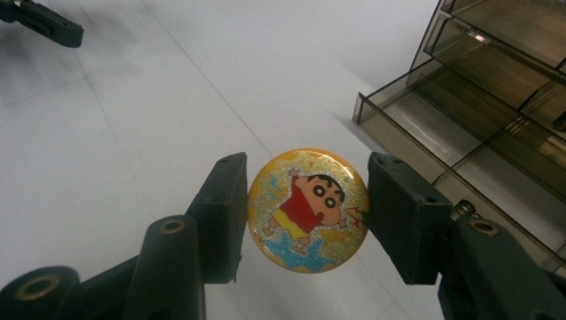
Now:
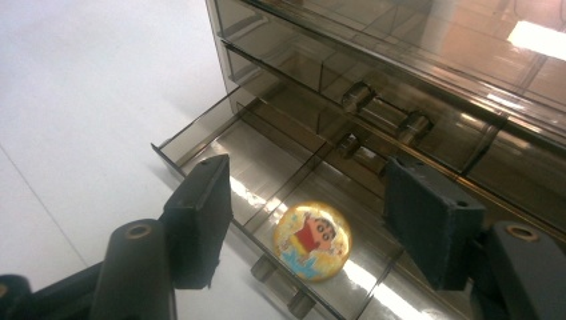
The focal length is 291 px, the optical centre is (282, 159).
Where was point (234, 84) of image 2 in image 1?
[427, 57]
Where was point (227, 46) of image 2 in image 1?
[446, 19]
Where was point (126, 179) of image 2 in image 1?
[315, 121]
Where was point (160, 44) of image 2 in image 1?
[327, 15]
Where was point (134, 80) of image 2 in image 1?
[308, 42]
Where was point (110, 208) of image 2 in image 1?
[305, 141]
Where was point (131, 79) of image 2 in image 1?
[305, 40]
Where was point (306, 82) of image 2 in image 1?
[541, 57]
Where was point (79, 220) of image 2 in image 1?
[280, 145]
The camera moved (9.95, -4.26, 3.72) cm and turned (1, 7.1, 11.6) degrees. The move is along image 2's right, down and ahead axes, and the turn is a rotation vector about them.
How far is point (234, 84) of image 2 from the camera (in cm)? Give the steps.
Same point in image 1: (427, 57)
Lens distortion: small
With the camera's turn undone = (427, 57) rotated by (-1, -7.1, -11.6) degrees = (363, 45)
Disparity in x = 363 − 234 = 129 px
Pixels from centre = 363 − 282 = 81 px
Depth = (focal length × move right − pixels from centre × move ahead) ÷ disparity = (291 × 9.95 − 81 × 3.72) ÷ 129 = (2895.45 − 301.32) ÷ 129 = 2594.13 ÷ 129 = 20.1 cm
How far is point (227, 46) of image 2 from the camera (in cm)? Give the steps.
Same point in image 1: (446, 19)
Lens distortion: small
With the camera's turn undone = (446, 19) rotated by (-1, -7.1, -11.6) degrees = (372, 8)
Disparity in x = 372 − 227 = 145 px
Pixels from centre = 372 − 282 = 90 px
Depth = (focal length × move right − pixels from centre × move ahead) ÷ disparity = (291 × 9.95 − 90 × 3.72) ÷ 145 = (2895.45 − 334.8) ÷ 145 = 2560.65 ÷ 145 = 17.7 cm
